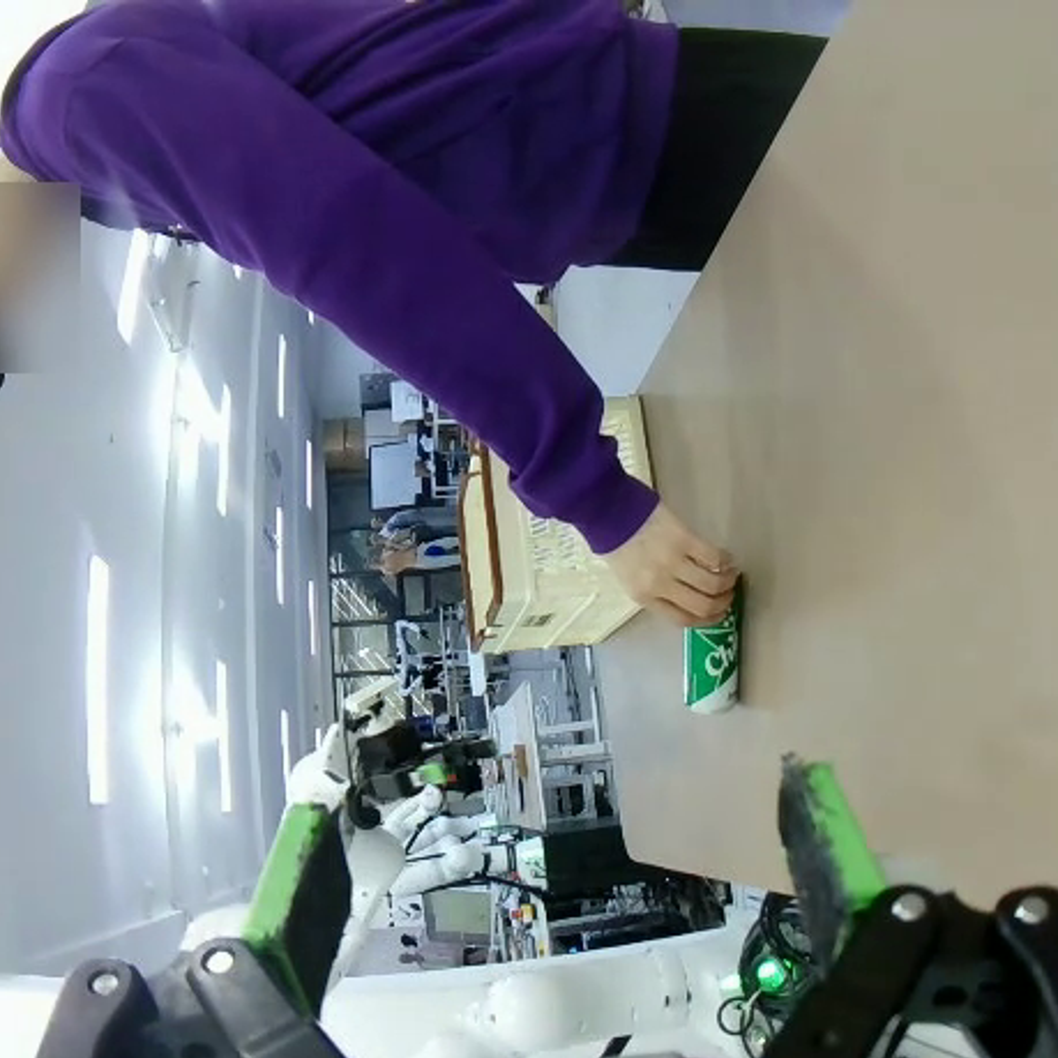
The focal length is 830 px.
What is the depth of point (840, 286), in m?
0.543
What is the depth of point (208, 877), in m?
4.247
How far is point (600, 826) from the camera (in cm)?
328.1
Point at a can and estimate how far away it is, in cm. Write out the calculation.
Location: (711, 658)
Edges: (682, 644), (740, 647)
Span in pixels = √((740 - 682)² + (647 - 644)²) = 58 px
Actual span ≈ 5.6 cm
Distance = focal length · actual span / span in pixels = 830 · 5.6 / 58 = 80.1 cm
